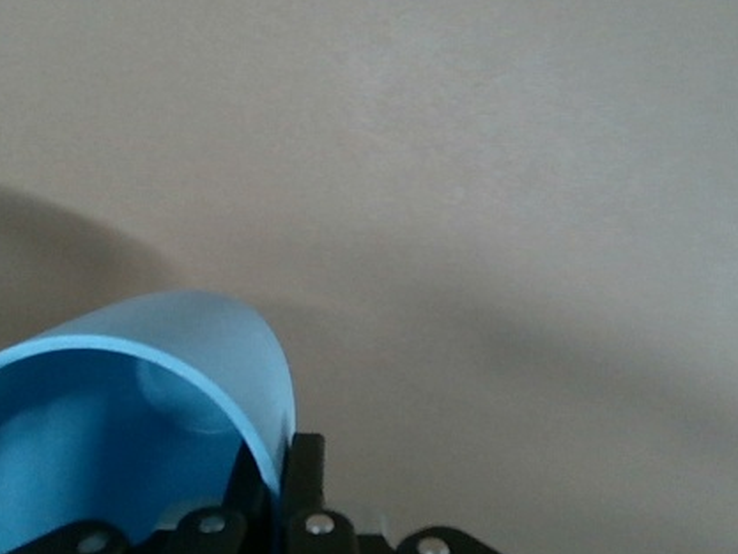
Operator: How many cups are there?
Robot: Just one.
Operator: Quick one: the cup at pixel (x=91, y=464) or pixel (x=101, y=328), which is farther out from the camera?
Robot: cup at pixel (x=91, y=464)
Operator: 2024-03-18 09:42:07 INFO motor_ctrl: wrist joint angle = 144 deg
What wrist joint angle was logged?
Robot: 144 degrees
Operator: Let me know whether pixel (x=289, y=174) is farther from the camera than 30 inches. Answer yes or no.
Robot: no
Operator: depth from camera for pixel (x=540, y=547)
(Unit: inches) Roughly is fine. Leave out the unit.
Robot: 16
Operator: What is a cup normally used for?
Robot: It is used for holding and drinking liquids.
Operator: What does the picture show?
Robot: A black gripper holds the rim of a blue cup in front of a plain greyish-beige surface with soft shadows.
Operator: Between pixel (x=443, y=551) and pixel (x=163, y=402), which is further from where the shot was taken?
Robot: pixel (x=163, y=402)
